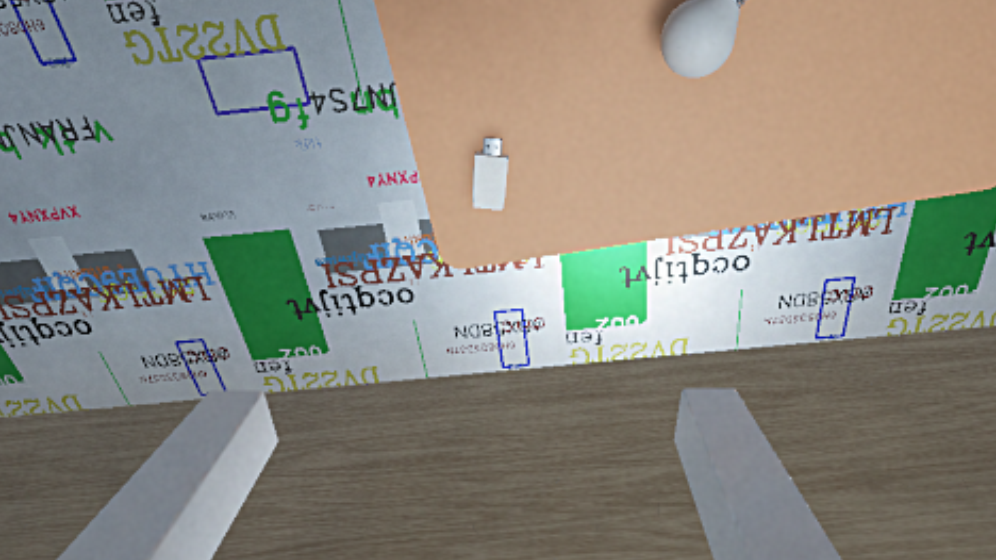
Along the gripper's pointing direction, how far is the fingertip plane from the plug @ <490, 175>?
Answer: 16 centimetres ahead.
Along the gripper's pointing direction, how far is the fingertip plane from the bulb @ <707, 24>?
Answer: 14 centimetres ahead.
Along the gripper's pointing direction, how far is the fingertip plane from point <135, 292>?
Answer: 17 centimetres ahead.
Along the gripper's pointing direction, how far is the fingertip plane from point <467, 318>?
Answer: 17 centimetres ahead.
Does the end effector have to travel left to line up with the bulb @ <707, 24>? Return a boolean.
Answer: False
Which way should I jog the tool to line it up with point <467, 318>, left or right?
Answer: For point <467, 318>, it's left.
